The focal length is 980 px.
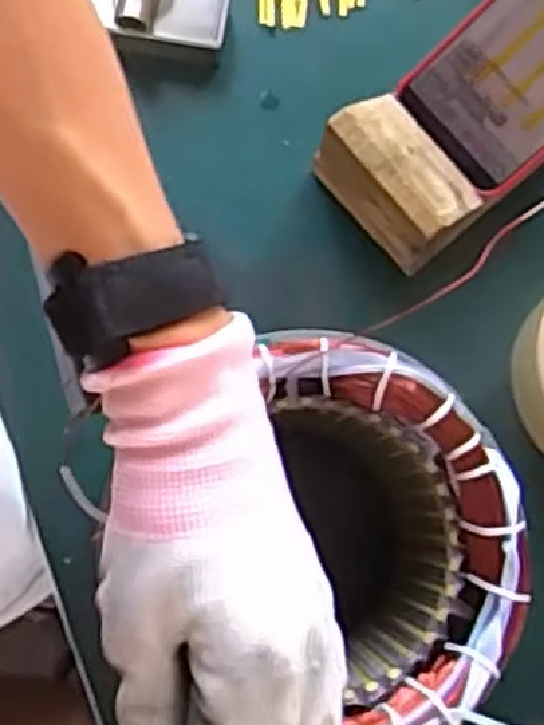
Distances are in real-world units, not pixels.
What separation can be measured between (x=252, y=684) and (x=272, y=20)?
39.2cm

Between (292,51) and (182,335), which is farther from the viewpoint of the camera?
(292,51)

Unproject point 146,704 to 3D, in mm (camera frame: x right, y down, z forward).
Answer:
(-38, 100, 305)

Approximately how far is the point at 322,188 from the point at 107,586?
0.995ft

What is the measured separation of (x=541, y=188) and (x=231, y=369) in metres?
0.328

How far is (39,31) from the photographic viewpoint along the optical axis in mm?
264

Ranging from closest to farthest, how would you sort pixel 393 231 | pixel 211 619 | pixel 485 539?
pixel 211 619 < pixel 485 539 < pixel 393 231

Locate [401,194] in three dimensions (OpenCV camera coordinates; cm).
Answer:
(6.4, -8.3, 48.3)

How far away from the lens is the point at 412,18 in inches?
22.18

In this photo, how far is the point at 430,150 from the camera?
51.4 cm

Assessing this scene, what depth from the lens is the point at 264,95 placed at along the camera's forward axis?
55.2cm

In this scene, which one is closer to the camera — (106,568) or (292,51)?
(106,568)

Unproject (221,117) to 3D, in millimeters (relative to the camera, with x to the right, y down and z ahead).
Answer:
(-29, -142, 554)

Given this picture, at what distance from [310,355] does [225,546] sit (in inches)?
3.47

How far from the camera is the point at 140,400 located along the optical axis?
29.6 centimetres

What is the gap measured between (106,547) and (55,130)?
0.125 m

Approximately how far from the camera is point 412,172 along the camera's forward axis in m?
0.493

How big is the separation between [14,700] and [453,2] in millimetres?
682

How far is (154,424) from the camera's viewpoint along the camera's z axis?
0.297 meters

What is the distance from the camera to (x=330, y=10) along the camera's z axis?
564mm

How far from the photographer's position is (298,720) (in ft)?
0.990

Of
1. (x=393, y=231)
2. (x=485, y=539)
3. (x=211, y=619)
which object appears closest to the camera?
(x=211, y=619)
